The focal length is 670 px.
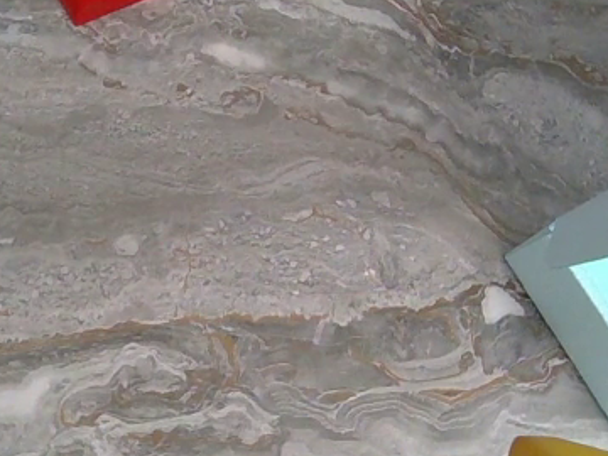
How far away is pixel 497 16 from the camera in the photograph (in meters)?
0.391

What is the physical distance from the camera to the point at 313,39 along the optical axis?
354 mm

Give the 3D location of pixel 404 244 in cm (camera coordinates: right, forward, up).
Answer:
(4.8, 32.9, -0.8)

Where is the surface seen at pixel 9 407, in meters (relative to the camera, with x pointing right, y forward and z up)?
(-0.121, 0.259, -0.074)

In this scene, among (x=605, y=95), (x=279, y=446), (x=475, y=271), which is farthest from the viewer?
(x=605, y=95)

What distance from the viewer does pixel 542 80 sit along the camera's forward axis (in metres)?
0.384

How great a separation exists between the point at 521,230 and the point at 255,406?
0.163m

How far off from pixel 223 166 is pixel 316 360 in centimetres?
10.1

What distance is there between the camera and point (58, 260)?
283mm

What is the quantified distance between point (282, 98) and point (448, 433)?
0.582ft

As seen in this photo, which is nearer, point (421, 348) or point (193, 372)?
point (193, 372)

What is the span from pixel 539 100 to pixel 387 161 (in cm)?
10.1

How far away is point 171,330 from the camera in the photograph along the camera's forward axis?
0.940 ft

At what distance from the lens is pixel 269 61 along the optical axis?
0.343 m

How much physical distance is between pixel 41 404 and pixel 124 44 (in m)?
0.177

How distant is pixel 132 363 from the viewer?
0.277 metres

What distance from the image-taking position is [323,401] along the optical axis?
295 mm

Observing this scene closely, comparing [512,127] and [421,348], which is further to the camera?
[512,127]

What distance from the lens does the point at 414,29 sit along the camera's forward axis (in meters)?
0.373

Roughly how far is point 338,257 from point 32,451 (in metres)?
0.159

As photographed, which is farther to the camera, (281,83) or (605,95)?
(605,95)

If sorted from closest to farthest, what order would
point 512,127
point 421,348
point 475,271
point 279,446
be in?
point 279,446 < point 421,348 < point 475,271 < point 512,127

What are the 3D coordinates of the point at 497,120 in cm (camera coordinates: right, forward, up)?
(10.2, 36.7, 5.7)
